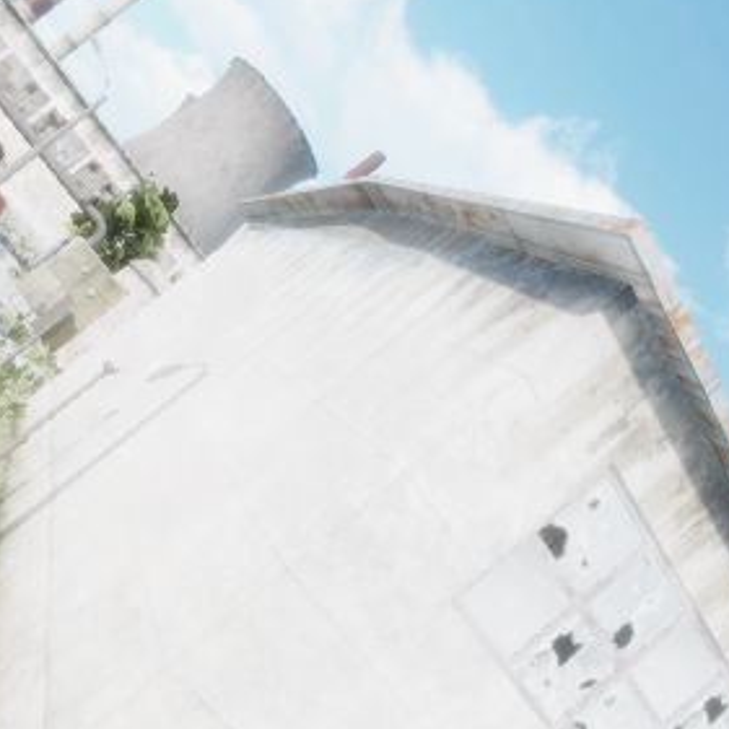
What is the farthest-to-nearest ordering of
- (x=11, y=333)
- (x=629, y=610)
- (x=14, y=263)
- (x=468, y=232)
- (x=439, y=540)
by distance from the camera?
(x=14, y=263)
(x=11, y=333)
(x=629, y=610)
(x=468, y=232)
(x=439, y=540)

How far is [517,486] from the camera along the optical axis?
306 inches

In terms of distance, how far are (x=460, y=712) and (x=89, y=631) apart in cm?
392

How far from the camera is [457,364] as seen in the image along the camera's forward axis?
847 cm

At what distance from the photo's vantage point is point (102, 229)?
44441 millimetres

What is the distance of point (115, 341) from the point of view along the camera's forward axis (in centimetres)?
2090

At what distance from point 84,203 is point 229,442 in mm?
36971

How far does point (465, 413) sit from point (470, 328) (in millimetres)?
1703

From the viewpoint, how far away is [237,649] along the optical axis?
23.4 ft

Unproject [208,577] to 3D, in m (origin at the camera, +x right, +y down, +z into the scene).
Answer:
(-1.50, 2.07, 7.80)

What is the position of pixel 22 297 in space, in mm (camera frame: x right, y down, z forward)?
(-16142, -2999, 39421)

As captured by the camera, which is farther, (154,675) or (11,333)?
(11,333)

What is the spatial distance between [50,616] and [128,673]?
2.55 metres

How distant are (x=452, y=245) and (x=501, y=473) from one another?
471 cm

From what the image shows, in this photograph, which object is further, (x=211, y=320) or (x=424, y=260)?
(x=211, y=320)

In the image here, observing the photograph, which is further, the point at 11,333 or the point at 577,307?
the point at 11,333

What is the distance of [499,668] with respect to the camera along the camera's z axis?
8115mm

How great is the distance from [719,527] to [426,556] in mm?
3372

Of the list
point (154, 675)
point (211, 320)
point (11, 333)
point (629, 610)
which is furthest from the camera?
point (11, 333)

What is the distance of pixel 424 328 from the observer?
9774 mm

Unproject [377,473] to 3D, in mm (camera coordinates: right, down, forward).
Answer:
(118, 1029, 7572)

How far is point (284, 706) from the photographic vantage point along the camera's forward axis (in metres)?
7.38

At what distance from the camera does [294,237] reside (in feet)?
59.6
